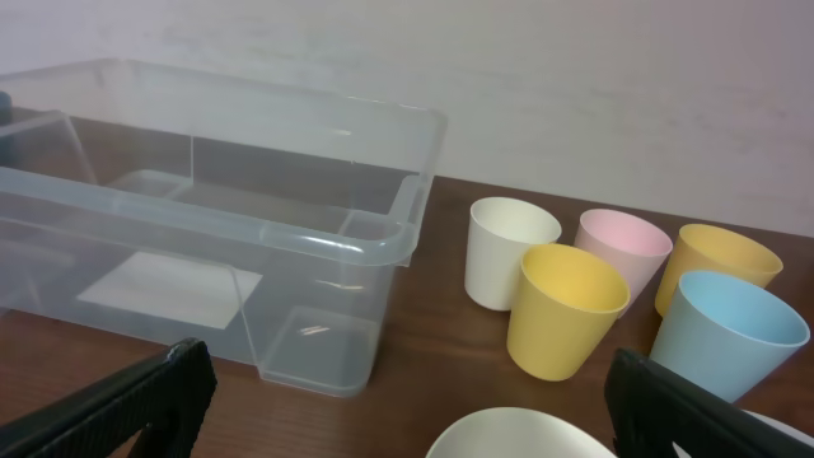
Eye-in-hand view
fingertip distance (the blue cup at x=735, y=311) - 332 mm
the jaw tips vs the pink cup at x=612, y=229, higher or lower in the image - lower
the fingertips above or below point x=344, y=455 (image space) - above
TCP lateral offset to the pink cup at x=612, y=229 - 195 mm right
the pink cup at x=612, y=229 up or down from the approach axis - down
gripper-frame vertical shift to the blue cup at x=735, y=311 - 115 mm down
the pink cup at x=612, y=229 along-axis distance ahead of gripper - 280 mm
